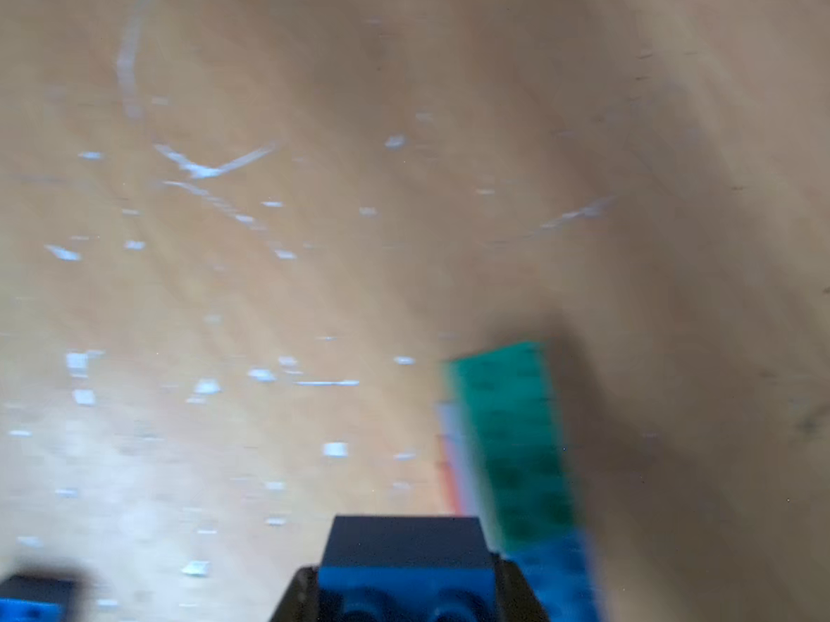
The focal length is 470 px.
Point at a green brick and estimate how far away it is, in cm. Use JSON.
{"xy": [502, 385], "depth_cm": 16.9}
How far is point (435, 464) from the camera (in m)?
0.23
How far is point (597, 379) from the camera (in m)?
0.25
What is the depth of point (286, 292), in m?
0.23
